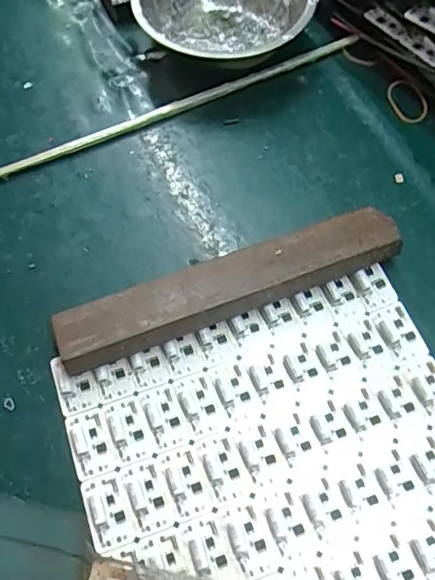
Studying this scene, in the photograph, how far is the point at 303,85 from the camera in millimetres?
401

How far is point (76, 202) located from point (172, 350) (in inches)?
4.87

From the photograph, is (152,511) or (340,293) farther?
(340,293)

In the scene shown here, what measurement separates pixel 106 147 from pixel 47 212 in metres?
0.062

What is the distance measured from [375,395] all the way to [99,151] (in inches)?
9.34

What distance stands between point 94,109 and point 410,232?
9.14 inches

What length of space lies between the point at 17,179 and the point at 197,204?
0.121m

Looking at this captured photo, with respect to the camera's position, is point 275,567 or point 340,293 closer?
point 275,567

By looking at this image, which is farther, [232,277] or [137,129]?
[137,129]

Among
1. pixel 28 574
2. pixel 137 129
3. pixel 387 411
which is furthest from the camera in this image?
pixel 137 129

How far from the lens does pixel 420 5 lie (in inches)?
14.40

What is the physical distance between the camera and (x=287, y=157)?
370 mm

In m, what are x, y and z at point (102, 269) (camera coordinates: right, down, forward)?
(-0.070, -0.013, 0.331)

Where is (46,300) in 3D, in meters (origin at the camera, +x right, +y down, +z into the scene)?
(-0.101, 0.006, 0.322)

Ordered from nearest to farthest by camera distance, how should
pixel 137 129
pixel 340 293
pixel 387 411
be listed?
pixel 387 411 → pixel 340 293 → pixel 137 129

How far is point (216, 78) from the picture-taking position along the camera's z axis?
392mm

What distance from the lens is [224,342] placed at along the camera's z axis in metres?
0.308

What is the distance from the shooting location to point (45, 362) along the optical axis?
30.4cm

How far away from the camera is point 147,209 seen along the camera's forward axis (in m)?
0.352

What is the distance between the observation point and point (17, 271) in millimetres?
332

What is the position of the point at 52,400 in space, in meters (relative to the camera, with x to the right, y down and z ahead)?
(-0.089, 0.060, 0.294)

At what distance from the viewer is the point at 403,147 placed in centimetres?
37.3

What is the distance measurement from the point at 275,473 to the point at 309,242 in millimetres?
130
